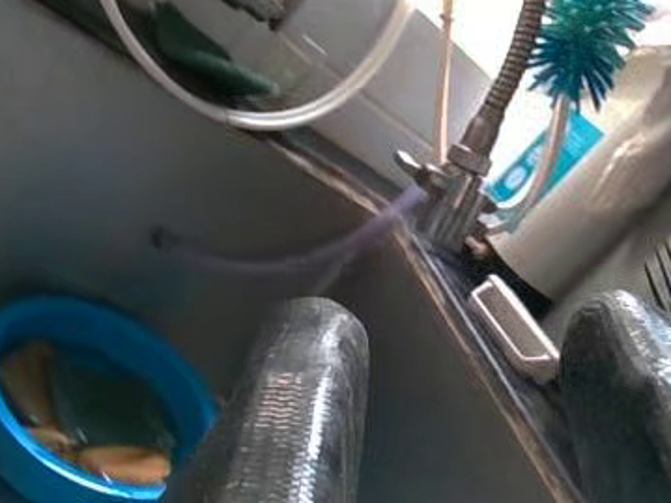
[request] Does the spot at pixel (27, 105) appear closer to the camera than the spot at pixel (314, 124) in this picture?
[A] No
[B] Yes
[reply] B
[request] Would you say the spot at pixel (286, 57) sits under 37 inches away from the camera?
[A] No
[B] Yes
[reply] B
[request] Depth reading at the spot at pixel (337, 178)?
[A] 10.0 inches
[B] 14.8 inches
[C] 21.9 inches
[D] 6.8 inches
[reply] C
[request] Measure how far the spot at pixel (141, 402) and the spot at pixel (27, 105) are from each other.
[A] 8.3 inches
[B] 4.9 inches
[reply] A
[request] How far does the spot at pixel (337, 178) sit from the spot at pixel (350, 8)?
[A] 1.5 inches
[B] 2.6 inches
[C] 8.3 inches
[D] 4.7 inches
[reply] D
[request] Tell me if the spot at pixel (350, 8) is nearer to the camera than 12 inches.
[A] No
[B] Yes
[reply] A
